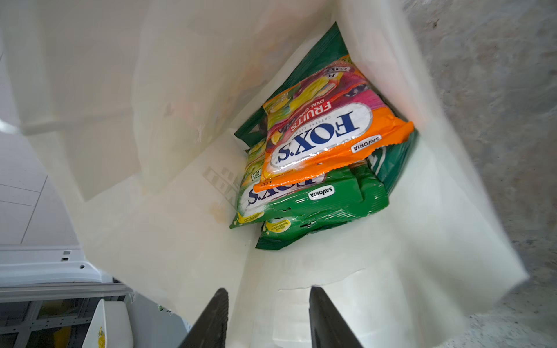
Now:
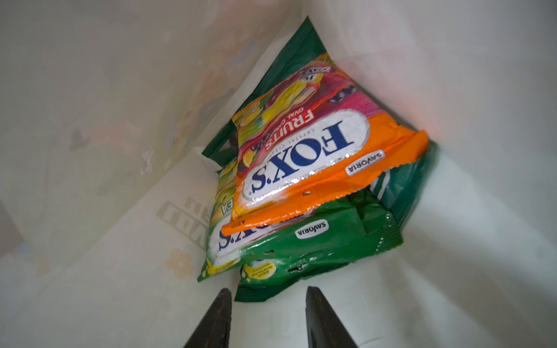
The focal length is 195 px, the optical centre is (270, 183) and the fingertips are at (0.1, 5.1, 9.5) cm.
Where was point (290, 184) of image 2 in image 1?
[308, 157]
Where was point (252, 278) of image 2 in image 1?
[271, 231]
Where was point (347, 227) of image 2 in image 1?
[348, 193]
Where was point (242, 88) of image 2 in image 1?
[273, 81]
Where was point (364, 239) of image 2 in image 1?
[360, 204]
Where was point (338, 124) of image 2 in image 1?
[349, 114]
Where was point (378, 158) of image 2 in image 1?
[376, 141]
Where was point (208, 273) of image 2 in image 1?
[238, 222]
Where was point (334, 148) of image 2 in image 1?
[344, 132]
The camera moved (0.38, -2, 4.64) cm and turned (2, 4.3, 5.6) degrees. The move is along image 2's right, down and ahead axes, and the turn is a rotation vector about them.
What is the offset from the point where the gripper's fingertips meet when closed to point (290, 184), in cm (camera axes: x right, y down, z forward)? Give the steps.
Same point in image 1: (308, 157)
Lens distortion: small, but non-square pixels can throw off triangulation
Depth ≈ 13.4 cm
Right of the camera = (x - centre x) × depth / focal length = (290 - 270) × 13.4 / 195 = 1.4 cm
Down from the camera = (y - centre y) × depth / focal length = (184 - 183) × 13.4 / 195 = 0.1 cm
Offset = (right, down, depth) - fingertips = (1.4, 0.1, 13.4) - (0.1, 5.1, 9.5) = (1.3, -5.0, 3.9) cm
Between the fingers? no
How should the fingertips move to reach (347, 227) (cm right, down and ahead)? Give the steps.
Same point in image 1: (348, 193)
Lens distortion: small
Corrected for the turn = (348, 193) rotated by (-2, -4.3, -5.6) degrees = (333, 193)
Disparity in y = 193 - 227 = -34 px
Pixels from centre = 193 - 183 = 10 px
Depth = (focal length × move down - pixels from centre × move ahead) / disparity = (195 × (-2) - 10 × 4.64) / (-34) = (-390 - 46.4) / (-34) = -436.4 / (-34) = 12.8 cm
Right of the camera ≈ 5.1 cm
Down from the camera ≈ 2.7 cm
Offset = (right, down, depth) - fingertips = (5.1, 2.7, 12.8) - (0.1, 5.1, 9.5) = (5.0, -2.4, 3.3) cm
Between the fingers? no
